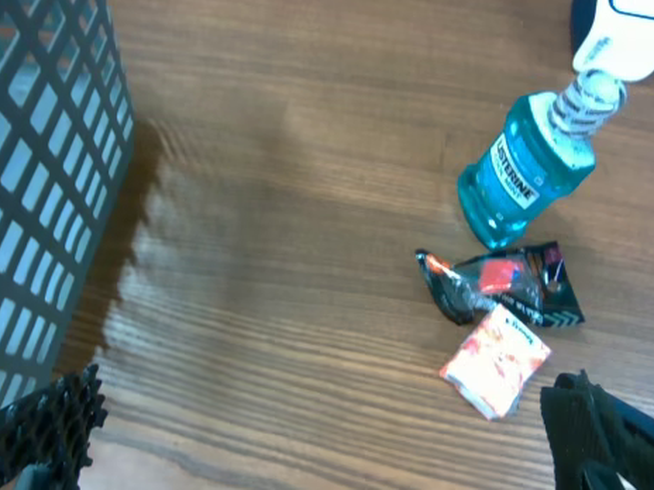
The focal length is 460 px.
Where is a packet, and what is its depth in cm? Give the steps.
Location: (515, 278)
Endpoints: (430, 291), (570, 283)
Size in the image = √((570 - 430)² + (291 - 283)²) = 140 px
True size ≈ 12.5 cm
Distance = focal length × true size / size in the image = 460 × 12.5 / 140 = 41.1 cm
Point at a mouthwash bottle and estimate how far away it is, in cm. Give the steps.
Location: (537, 161)
Endpoints: (505, 127), (580, 183)
Size in the image = √((580 - 505)² + (183 - 127)²) = 94 px
True size ≈ 6.4 cm
Distance = focal length × true size / size in the image = 460 × 6.4 / 94 = 31.3 cm
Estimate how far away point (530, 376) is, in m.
0.38
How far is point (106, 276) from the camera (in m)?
0.38
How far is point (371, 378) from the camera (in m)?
0.36
